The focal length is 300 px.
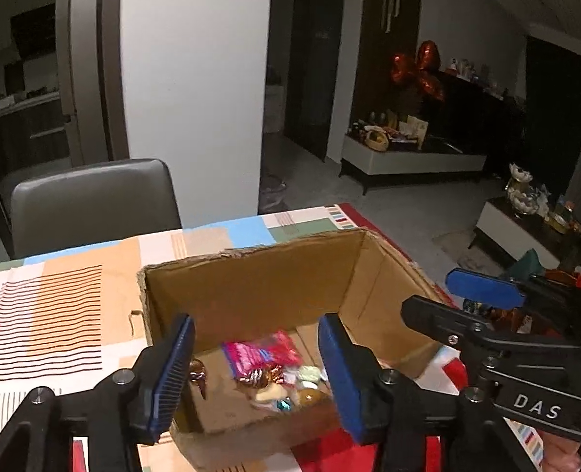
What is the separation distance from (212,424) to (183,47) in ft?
3.88

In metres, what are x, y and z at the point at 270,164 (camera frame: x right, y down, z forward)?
(-0.171, -0.644, 2.651)

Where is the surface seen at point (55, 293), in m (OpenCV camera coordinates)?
(-0.359, 0.088, 0.352)

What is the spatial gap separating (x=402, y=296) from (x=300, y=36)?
3.29 metres

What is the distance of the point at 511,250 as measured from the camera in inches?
61.74

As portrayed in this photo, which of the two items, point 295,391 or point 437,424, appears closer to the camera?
point 437,424

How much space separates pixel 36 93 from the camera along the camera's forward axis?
199.3 centimetres

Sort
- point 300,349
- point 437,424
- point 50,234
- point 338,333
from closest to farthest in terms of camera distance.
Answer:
point 437,424
point 338,333
point 300,349
point 50,234

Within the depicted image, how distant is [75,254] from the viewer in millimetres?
425

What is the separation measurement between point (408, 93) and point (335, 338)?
9.239 ft

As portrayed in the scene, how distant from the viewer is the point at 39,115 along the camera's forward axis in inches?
78.95

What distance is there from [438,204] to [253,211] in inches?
69.78

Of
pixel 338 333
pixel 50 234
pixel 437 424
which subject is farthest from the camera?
pixel 50 234

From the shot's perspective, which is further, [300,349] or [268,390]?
[300,349]

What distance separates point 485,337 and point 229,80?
124.5cm

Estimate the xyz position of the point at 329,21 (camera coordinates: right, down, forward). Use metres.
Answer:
(0.417, -1.973, 2.240)

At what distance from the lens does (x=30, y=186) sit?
0.42 m

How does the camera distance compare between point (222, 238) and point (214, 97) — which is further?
point (214, 97)

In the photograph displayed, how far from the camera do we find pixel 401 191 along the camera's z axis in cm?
254.0

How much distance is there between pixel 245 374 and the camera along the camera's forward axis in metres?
0.29

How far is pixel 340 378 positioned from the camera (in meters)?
0.09

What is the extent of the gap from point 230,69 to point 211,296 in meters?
1.10

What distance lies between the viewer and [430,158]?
248.3cm
